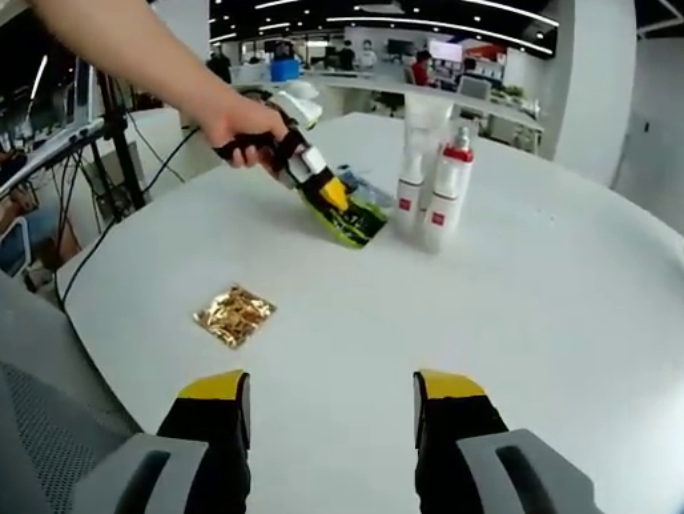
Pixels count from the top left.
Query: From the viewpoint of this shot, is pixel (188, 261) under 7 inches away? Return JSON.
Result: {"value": false}
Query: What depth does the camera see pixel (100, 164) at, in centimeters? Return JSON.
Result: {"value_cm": 101.7}
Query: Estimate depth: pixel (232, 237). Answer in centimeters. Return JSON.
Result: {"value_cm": 36.5}
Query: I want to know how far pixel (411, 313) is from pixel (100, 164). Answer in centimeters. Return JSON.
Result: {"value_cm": 162.8}
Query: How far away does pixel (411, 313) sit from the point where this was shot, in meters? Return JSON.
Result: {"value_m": 0.274}
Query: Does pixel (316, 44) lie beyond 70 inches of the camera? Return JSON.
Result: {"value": true}
